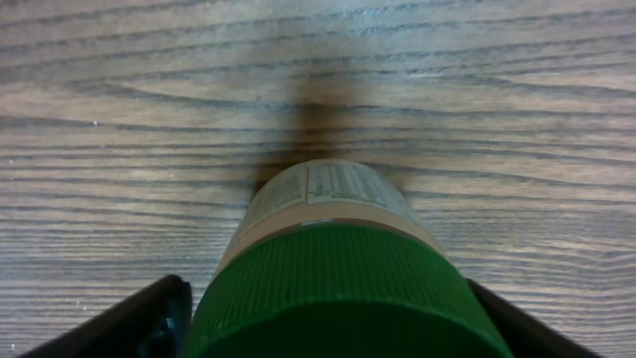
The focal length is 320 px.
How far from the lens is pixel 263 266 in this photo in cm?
6.7

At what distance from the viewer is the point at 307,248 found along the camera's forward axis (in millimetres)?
69

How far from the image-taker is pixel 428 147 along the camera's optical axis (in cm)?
12.4

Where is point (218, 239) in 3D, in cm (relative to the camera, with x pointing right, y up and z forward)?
(-4.2, -2.5, 13.5)

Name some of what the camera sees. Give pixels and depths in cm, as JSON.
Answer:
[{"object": "bottle", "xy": [328, 199], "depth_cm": 8.8}]

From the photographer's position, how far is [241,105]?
0.392 ft

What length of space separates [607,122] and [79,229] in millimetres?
214

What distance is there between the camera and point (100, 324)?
2.52 inches

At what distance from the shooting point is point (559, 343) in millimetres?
60

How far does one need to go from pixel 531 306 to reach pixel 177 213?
0.530ft

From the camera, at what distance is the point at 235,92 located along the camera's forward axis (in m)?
0.118

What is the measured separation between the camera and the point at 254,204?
0.111m

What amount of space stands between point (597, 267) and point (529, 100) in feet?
0.272

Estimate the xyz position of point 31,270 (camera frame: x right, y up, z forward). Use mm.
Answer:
(-126, -40, 140)

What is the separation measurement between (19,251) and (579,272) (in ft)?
0.798

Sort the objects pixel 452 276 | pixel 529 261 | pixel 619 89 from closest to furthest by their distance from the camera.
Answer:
1. pixel 452 276
2. pixel 619 89
3. pixel 529 261

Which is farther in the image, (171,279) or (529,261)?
(529,261)

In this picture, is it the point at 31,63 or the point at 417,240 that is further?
the point at 31,63
